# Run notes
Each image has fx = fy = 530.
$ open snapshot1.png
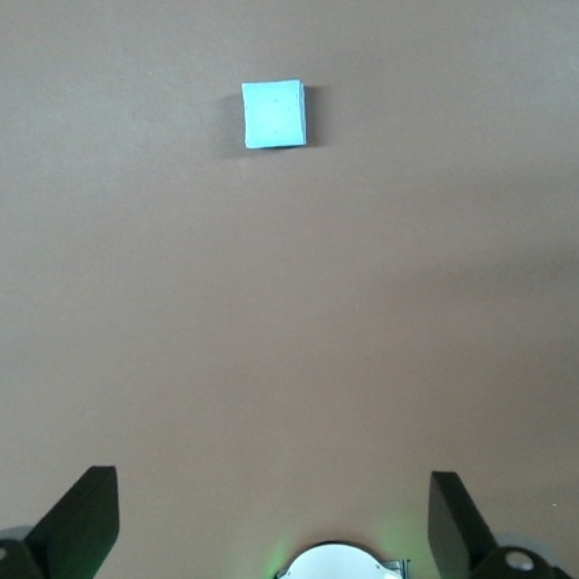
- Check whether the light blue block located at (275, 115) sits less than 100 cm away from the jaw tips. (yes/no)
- yes
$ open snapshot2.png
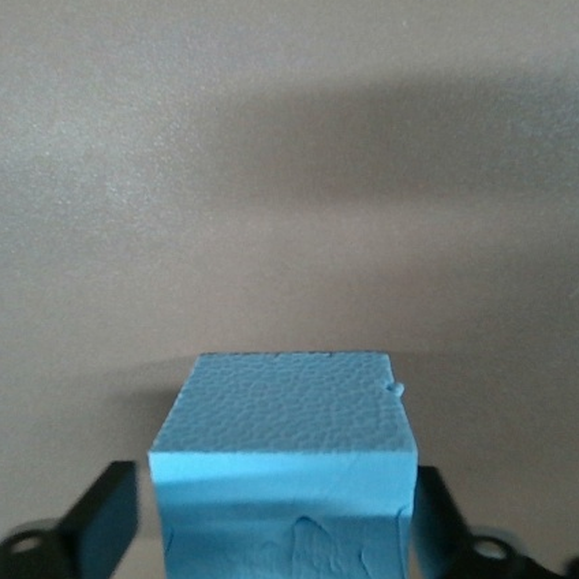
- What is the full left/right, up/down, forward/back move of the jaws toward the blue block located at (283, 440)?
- right: 0.5 cm, up: 3.6 cm, back: 4.5 cm
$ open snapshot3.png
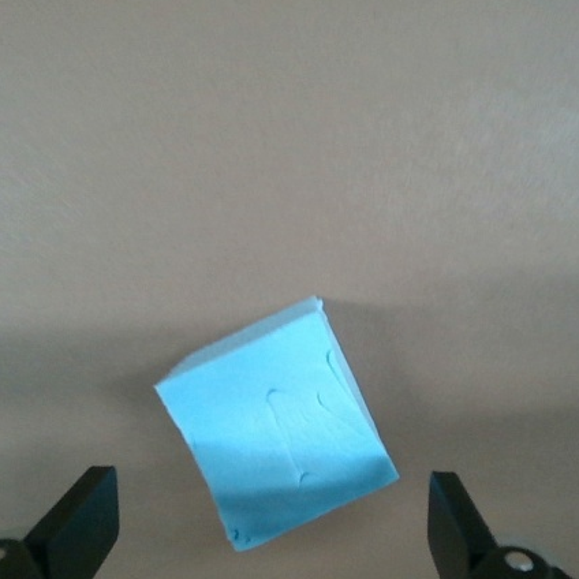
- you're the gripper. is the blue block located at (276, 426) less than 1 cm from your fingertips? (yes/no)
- no
